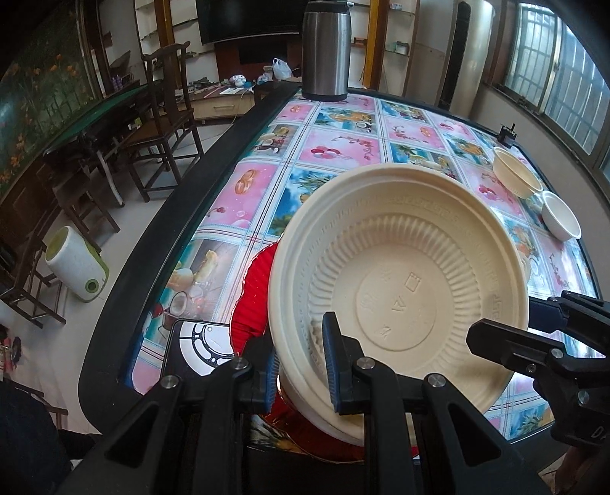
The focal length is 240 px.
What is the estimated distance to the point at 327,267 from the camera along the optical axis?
0.437 feet

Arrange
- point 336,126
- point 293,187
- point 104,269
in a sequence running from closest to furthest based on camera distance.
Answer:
1. point 293,187
2. point 336,126
3. point 104,269

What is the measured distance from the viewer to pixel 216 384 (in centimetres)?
6.6

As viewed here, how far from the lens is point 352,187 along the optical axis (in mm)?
122

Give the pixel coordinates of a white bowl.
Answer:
[560,219]

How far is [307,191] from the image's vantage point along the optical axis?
11.26 inches

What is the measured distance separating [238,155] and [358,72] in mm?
2246

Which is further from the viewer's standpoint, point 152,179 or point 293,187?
point 152,179

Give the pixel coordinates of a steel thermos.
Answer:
[326,50]

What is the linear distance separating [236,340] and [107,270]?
143.4 cm

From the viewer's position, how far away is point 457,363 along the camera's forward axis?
11.0cm

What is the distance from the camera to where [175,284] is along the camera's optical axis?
0.689ft

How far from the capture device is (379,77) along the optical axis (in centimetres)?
165.9

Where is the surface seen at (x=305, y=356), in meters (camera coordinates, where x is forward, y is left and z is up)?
(0.088, -0.001, -0.040)

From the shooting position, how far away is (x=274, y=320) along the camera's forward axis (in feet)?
0.299

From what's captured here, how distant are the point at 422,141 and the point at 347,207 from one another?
400 mm

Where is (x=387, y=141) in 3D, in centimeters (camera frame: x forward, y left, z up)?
(37.6, -15.5, 21.6)

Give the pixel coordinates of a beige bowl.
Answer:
(514,177)

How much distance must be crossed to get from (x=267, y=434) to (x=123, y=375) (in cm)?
14.6

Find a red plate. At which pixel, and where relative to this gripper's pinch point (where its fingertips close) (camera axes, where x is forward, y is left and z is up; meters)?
(255,289), offset (0.033, 0.033, 0.012)

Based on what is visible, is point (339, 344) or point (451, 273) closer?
point (339, 344)

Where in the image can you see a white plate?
(339,423)
